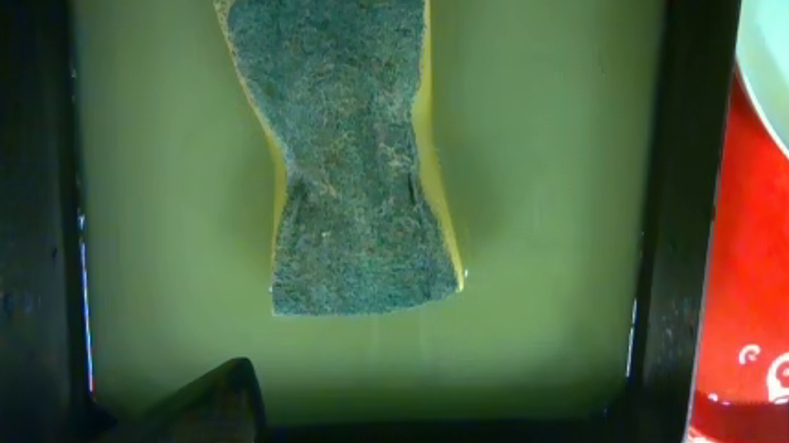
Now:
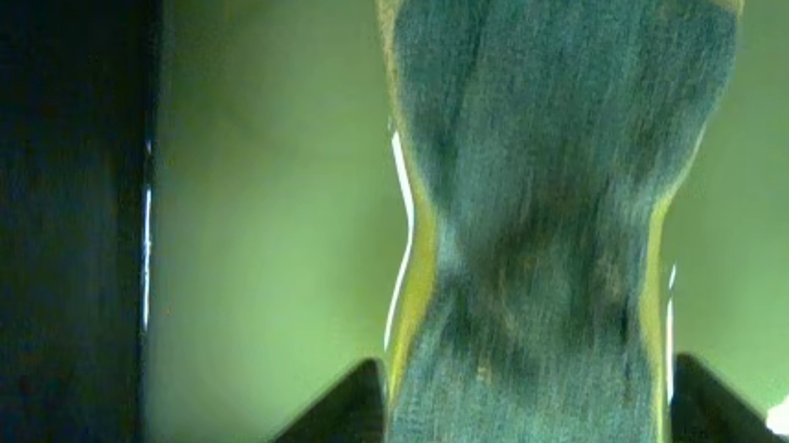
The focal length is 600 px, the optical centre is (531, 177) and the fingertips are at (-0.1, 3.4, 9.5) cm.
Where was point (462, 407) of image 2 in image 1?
[318, 265]
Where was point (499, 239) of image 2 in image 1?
[316, 144]
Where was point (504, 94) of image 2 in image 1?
[299, 52]
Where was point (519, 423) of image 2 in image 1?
[354, 262]
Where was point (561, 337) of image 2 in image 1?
[365, 192]
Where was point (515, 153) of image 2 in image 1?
[313, 85]
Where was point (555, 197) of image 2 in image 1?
[340, 106]
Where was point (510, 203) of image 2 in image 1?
[317, 117]
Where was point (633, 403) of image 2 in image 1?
[427, 239]
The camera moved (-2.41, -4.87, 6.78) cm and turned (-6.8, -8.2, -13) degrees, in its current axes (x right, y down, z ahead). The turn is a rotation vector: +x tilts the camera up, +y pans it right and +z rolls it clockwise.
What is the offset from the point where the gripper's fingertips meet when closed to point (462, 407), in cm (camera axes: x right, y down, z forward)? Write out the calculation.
Same point in image 1: (318, 265)
Lens distortion: small
With the camera's turn undone = (318, 265) rotated by (6.8, 8.2, 13) degrees = (405, 153)
Disparity in y = 153 - 407 = -254 px
Pixels from centre = 153 - 177 = -24 px
Depth = (focal length × move down - pixels from centre × move ahead) / disparity = (600 × (-4.87) - (-24) × 6.78) / (-254) = (-2922 - (-162.72)) / (-254) = -2759.28 / (-254) = 10.9 cm
Right of the camera = (x - centre x) × depth / focal length = (462 - 531) × 10.9 / 600 = -1.3 cm
Down from the camera = (y - centre y) × depth / focal length = (407 - 177) × 10.9 / 600 = 4.2 cm
From the fingertips = (right, down, depth) - fingertips = (-1.3, 4.2, 10.9) - (-0.1, 3.4, 9.5) = (-1.2, 0.8, 1.4) cm
Would closing now pinch that exact spot? maybe
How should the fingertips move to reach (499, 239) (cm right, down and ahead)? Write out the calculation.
Same point in image 1: (316, 144)
Lens distortion: small
With the camera's turn undone = (316, 144) rotated by (6.8, 8.2, 13) degrees = (426, 38)
Disparity in y = 38 - 239 = -201 px
Pixels from centre = 38 - 177 = -139 px
Depth = (focal length × move down - pixels from centre × move ahead) / disparity = (600 × (-4.87) - (-139) × 6.78) / (-201) = (-2922 - (-942.42)) / (-201) = -1979.58 / (-201) = 9.8 cm
Right of the camera = (x - centre x) × depth / focal length = (499 - 531) × 9.8 / 600 = -0.5 cm
Down from the camera = (y - centre y) × depth / focal length = (239 - 177) × 9.8 / 600 = 1.0 cm
From the fingertips = (right, down, depth) - fingertips = (-0.5, 1.0, 9.8) - (-0.1, 3.4, 9.5) = (-0.4, -2.4, 0.3) cm
Would closing now pinch that exact spot? no
